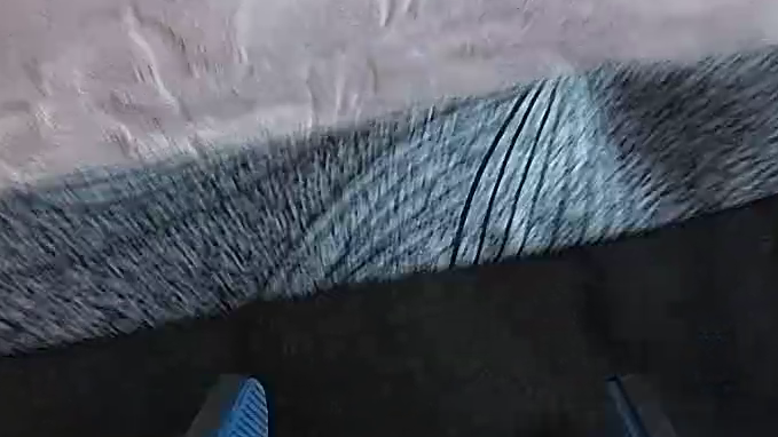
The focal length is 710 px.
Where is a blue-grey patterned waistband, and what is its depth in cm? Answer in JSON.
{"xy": [603, 152], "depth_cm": 13.4}
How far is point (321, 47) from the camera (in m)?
0.142
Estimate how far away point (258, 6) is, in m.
0.143
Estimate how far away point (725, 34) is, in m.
0.135
